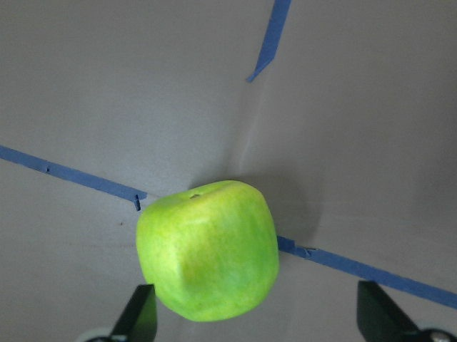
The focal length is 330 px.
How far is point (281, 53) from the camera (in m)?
0.197
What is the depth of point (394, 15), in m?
0.183
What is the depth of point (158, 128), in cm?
21.8
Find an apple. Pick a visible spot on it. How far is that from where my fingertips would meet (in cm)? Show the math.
Where the fingertips would meet: at (255, 292), depth ≈ 16.0 cm
Apple: at (207, 242), depth ≈ 15.5 cm
Forward = object depth − fingertip depth = 15.5 − 16.0 = -0.5 cm
Right of the fingertips ≈ -2.3 cm
Down from the fingertips ≈ -2.5 cm
Distance = √(forward² + right² + down²) = √((-0.5)² + (-2.3)² + (-2.5)²) = 3.4 cm
